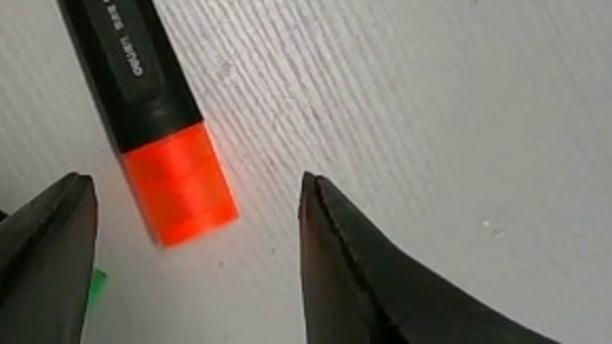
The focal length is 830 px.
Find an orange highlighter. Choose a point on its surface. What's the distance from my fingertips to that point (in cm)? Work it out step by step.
Where the fingertips would meet: at (195, 197), depth ≈ 14.9 cm
Orange highlighter: at (129, 72), depth ≈ 24.9 cm
Forward = object depth - fingertip depth = 24.9 - 14.9 = 10.0 cm
Right of the fingertips ≈ -2.4 cm
Down from the fingertips ≈ -2.6 cm
Distance = √(forward² + right² + down²) = √(10.0² + (-2.4)² + (-2.6)²) = 10.6 cm
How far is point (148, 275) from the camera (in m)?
0.264
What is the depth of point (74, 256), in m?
0.133
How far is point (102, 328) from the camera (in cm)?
26.1
